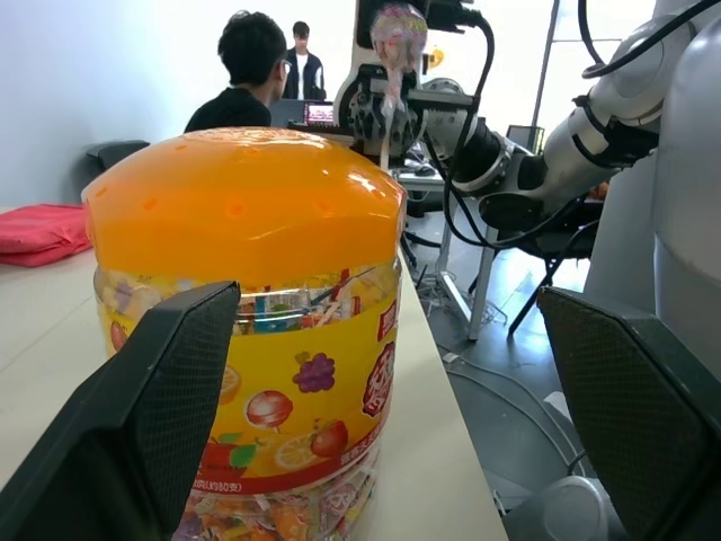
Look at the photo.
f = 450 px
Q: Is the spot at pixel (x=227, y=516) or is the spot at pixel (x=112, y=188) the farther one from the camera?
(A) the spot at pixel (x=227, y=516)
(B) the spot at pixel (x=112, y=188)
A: (A) the spot at pixel (x=227, y=516)
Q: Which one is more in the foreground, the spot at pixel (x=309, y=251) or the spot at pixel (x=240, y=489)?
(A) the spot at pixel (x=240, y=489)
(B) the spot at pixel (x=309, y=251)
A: (B) the spot at pixel (x=309, y=251)
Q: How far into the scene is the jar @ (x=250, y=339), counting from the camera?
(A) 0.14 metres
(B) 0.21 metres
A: (A) 0.14 metres
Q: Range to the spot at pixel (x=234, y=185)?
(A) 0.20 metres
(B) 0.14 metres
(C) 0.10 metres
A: (B) 0.14 metres
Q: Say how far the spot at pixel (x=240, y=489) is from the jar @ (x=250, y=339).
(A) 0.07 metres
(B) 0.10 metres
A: (A) 0.07 metres
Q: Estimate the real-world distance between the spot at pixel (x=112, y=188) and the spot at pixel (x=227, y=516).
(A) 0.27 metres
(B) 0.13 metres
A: (B) 0.13 metres
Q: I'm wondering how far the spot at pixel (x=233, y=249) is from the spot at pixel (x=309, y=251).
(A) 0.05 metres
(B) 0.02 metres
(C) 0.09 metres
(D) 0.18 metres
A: (B) 0.02 metres
